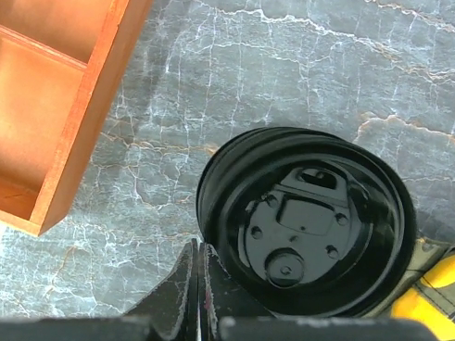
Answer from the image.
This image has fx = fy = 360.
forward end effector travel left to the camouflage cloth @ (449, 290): 1.1 centimetres.
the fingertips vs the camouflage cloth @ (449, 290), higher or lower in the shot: Higher.
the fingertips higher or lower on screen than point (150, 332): Higher.
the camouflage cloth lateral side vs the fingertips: Right.
